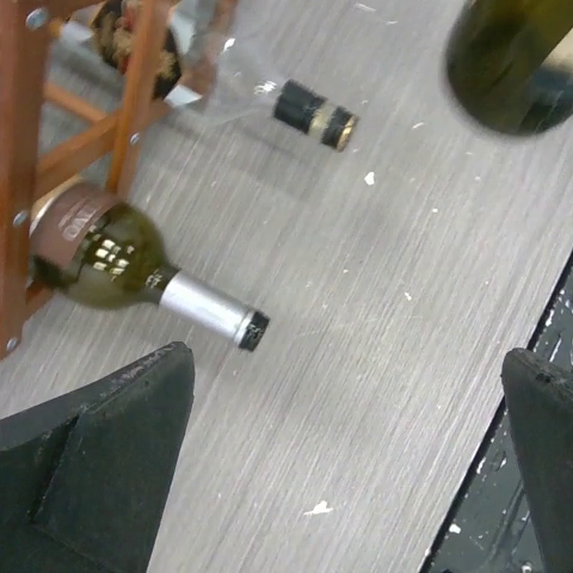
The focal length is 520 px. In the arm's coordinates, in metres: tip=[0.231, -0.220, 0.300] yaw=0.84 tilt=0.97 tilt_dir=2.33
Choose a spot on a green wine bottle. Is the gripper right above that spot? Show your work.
Green wine bottle: pixel (538, 53)
Going straight down, the gripper lands at: (310, 342)
Gap right in the picture ~ 0.073 m
Gap up in the picture ~ 0.109 m
Picture right, in the arm's axes = (cos(yaw), sin(yaw)) = (cos(0.84), sin(0.84)) = (0.667, 0.745)
Picture up, in the arm's axes = (-sin(yaw), cos(yaw)) = (-0.745, 0.667)
Move = gap right * picture right + gap up * picture up = 0.073 * (0.667, 0.745) + 0.109 * (-0.745, 0.667) = (-0.033, 0.127) m
Target = tip + move = (0.231, -0.220) + (-0.033, 0.127) = (0.198, -0.093) m
Distance to move = sqrt((-0.033)**2 + 0.127**2) = 0.131 m
Lined up (within 0.02 m)? 0.131 >= 0.02, so no
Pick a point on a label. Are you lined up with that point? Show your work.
Label: pixel (81, 203)
Going straight down, the gripper lands at: (310, 342)
Gap right in the picture ~ -0.143 m
Gap up in the picture ~ 0.085 m
Picture right, in the arm's axes = (cos(yaw), sin(yaw)) = (cos(0.84), sin(0.84)) = (0.667, 0.745)
Picture up, in the arm's axes = (-sin(yaw), cos(yaw)) = (-0.745, 0.667)
Move = gap right * picture right + gap up * picture up = -0.143 * (0.667, 0.745) + 0.085 * (-0.745, 0.667) = (-0.159, -0.050) m
Target = tip + move = (0.231, -0.220) + (-0.159, -0.050) = (0.072, -0.270) m
Distance to move = sqrt((-0.159)**2 + (-0.050)**2) = 0.167 m
Lined up (within 0.02 m)? 0.167 >= 0.02, so no
